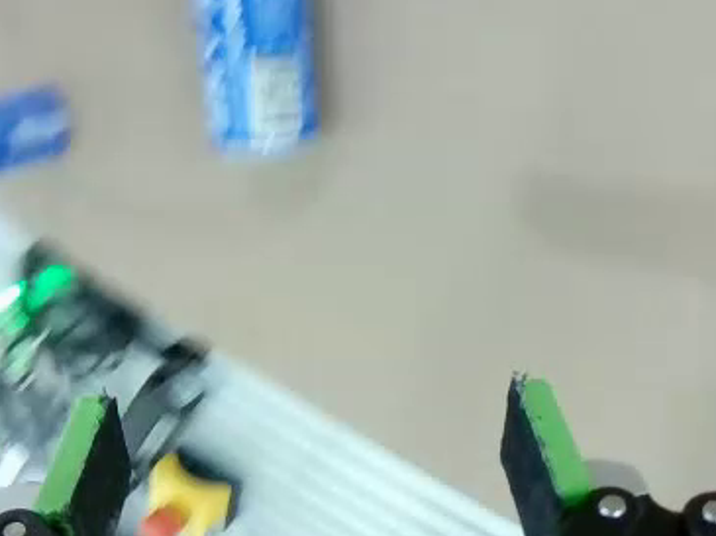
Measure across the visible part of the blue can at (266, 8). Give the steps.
Actual span ≈ 5.2 cm
Edge pixels: (194, 13), (307, 6)
Apparent span = √((307 − 194)² + (13 − 6)²) = 113 px
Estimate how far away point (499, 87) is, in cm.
30.9
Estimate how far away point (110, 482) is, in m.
0.127
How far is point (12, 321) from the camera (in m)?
0.700
